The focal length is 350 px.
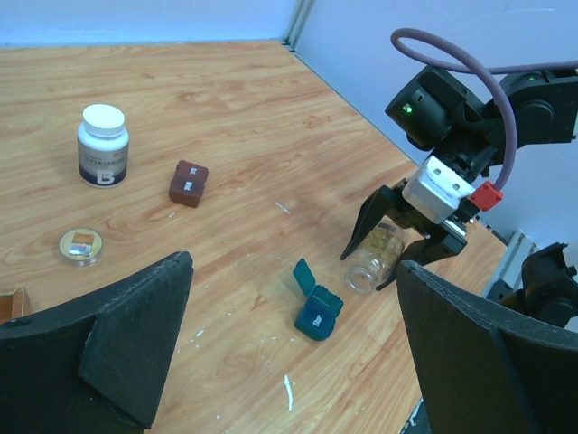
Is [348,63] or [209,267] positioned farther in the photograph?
[348,63]

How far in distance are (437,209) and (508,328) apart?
22.7cm

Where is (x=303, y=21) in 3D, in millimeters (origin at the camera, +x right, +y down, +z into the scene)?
(24, -512, 901)

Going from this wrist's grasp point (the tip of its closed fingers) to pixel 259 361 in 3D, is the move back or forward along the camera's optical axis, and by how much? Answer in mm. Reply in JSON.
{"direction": "forward", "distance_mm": 211}

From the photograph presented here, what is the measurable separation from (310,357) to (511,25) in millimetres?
684

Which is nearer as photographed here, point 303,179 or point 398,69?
point 303,179

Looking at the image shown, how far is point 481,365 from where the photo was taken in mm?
80

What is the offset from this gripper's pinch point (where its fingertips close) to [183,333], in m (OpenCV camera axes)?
(-0.109, 0.093, 0.198)

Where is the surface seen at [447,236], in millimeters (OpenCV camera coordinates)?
(147, 16, 339)

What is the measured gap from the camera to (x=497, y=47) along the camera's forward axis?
2.182 feet

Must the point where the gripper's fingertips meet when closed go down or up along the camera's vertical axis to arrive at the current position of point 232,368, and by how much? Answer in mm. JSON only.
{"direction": "down", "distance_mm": 127}

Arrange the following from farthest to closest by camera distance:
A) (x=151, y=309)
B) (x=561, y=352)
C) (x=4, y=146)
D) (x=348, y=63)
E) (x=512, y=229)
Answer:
(x=348, y=63) > (x=512, y=229) > (x=4, y=146) > (x=151, y=309) > (x=561, y=352)

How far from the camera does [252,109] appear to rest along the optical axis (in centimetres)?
63.8

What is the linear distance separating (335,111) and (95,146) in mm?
518

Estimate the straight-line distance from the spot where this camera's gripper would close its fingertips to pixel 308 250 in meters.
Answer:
0.332

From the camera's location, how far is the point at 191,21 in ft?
2.290

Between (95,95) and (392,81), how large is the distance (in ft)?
2.040

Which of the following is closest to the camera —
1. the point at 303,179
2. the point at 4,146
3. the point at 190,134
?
the point at 4,146

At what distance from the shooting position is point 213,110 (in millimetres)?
591

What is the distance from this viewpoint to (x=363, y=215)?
0.423 metres

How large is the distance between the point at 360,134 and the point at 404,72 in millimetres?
196

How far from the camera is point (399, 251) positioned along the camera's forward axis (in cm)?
41.3

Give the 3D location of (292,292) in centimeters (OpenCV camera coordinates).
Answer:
(-0.3, 8.7, 42.8)

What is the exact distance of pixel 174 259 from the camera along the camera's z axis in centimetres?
13.3

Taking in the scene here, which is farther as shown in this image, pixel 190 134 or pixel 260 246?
pixel 190 134

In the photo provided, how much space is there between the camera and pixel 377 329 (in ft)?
1.454

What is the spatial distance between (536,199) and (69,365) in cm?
84.7
